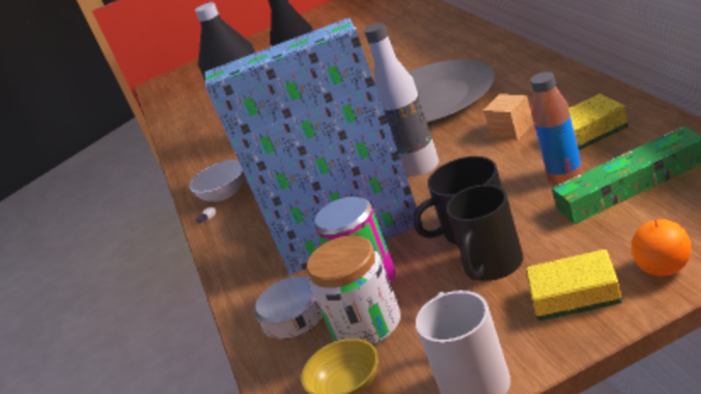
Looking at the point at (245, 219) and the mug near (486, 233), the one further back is the point at (245, 219).
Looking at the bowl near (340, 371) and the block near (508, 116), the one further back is the block.
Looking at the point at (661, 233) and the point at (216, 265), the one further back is the point at (216, 265).
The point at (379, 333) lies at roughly 95.3 centimetres from the camera.
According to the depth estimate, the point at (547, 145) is 108.6 centimetres from the camera.
